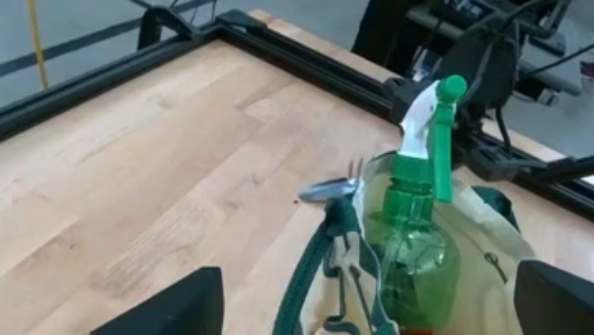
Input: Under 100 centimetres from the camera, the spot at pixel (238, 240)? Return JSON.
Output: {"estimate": true}
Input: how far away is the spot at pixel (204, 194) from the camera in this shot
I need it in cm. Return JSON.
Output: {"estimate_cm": 50.9}
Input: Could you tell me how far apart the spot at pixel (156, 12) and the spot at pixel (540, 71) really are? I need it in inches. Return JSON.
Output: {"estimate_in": 26.3}
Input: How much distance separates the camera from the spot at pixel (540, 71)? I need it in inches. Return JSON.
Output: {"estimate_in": 37.4}
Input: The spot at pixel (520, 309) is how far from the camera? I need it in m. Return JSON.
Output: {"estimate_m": 0.103}
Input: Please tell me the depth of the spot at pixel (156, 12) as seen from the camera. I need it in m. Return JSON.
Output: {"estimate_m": 0.730}
